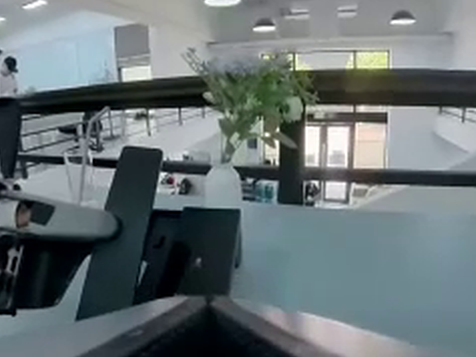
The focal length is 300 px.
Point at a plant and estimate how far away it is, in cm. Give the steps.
Location: (254, 97)
Opposite edges: (213, 104), (307, 84)
Size in the image = √((307 - 213)² + (104 - 84)²) = 96 px
True size ≈ 14.9 cm
Depth = focal length · true size / size in the image = 300 · 14.9 / 96 = 46.6 cm
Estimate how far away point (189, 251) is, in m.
0.324
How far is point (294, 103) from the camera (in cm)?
46.4
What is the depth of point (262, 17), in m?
6.707
